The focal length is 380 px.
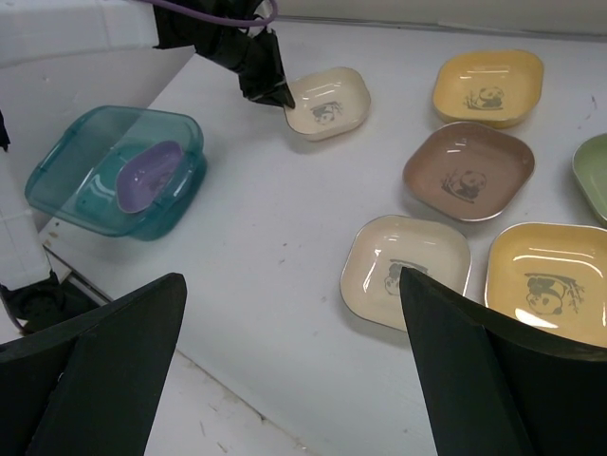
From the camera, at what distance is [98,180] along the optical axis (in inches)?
31.08

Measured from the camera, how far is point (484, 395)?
0.080 meters

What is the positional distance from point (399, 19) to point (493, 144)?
0.383 meters

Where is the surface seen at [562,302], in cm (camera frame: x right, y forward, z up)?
(28.0, 40.3, -7.8)

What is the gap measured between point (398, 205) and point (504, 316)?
0.446 m

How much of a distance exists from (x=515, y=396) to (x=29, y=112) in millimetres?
899

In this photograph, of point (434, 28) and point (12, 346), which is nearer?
point (12, 346)

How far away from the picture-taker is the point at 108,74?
816 mm

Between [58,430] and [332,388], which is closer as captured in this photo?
[58,430]

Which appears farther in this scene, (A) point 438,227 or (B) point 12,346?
(A) point 438,227

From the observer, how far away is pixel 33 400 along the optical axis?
6.7cm

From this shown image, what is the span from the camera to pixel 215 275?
1.870 feet

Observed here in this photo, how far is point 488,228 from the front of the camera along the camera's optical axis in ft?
1.546

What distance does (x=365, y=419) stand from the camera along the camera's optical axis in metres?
0.411

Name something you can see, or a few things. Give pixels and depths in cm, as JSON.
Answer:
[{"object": "purple plate", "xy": [153, 175], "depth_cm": 71.4}, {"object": "teal plastic bin", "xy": [66, 171], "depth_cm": 77.5}, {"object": "cream plate", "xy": [331, 100], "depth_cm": 65.4}]

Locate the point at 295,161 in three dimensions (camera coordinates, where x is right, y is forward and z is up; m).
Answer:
(-0.017, 0.633, 0.117)

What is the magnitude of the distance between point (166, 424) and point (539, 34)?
807mm

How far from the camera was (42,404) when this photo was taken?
69 millimetres
